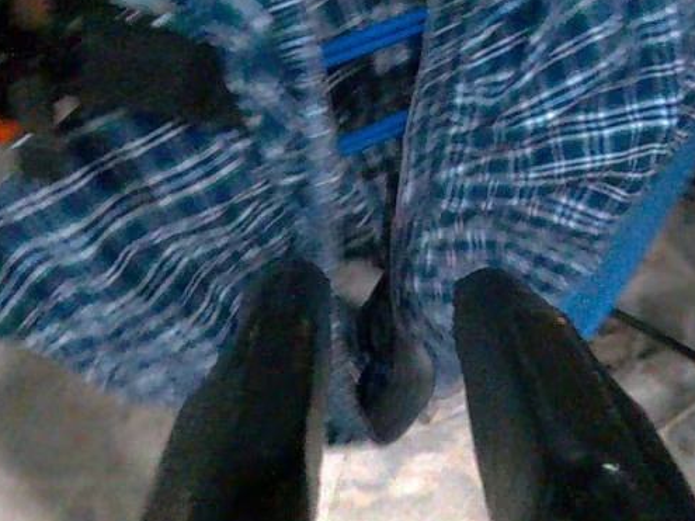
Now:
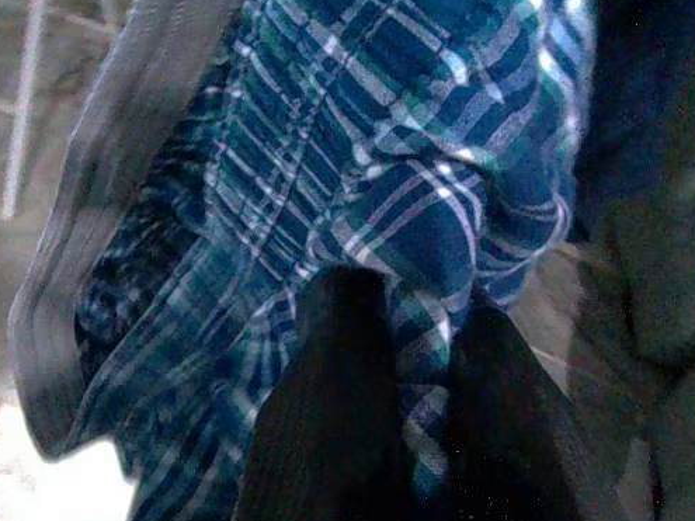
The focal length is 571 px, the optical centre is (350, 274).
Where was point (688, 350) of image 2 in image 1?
out of view
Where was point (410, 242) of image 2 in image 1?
moved
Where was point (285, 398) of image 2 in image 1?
on the gripper
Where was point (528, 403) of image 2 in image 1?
on the gripper
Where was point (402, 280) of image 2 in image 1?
moved
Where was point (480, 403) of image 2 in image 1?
on the gripper
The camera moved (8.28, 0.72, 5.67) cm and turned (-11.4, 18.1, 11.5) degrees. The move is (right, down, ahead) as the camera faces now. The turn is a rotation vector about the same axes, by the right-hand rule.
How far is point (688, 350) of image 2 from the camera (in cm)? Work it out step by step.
In image 1: out of view, so can't triangulate
Estimated depth: about 88.2 cm
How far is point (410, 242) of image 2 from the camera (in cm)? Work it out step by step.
In image 1: it moved, so can't triangulate
Estimated depth: about 7.1 cm
